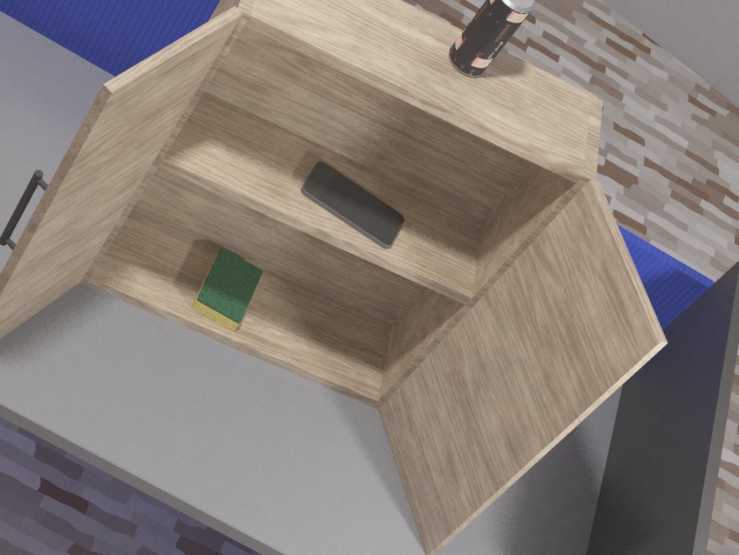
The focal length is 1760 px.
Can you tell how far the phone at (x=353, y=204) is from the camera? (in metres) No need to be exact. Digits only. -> 2.4
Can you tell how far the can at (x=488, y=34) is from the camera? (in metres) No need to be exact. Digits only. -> 2.2
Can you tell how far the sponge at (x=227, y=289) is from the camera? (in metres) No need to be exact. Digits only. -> 2.6
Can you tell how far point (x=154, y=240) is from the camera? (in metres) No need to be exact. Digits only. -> 2.6
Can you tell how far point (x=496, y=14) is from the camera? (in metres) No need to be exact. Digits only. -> 2.2
